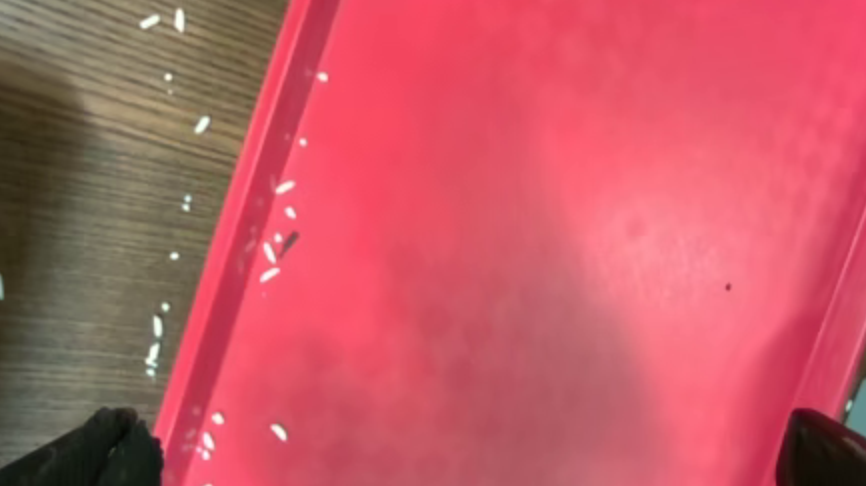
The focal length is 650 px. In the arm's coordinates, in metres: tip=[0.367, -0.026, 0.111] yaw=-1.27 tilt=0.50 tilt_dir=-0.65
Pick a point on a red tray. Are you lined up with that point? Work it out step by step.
Red tray: at (617, 73)
Where the gripper would land: (309, 259)
Offset right in the image ≈ 0.112 m
Offset up in the image ≈ 0.062 m
Image right, in the arm's axes = (cos(yaw), sin(yaw)) = (cos(-1.27), sin(-1.27)) = (0.296, -0.955)
Image up, in the arm's axes = (-sin(yaw), cos(yaw)) = (0.955, 0.296)
Move = offset right × image right + offset up × image up = 0.112 × (0.296, -0.955) + 0.062 × (0.955, 0.296) = (0.092, -0.089) m
New position = tip + move = (0.367, -0.026) + (0.092, -0.089) = (0.459, -0.115) m
Distance to move = √(0.092² + (-0.089)²) = 0.128 m
Lined up (within 0.02 m)? 0.128 ≥ 0.02, so no
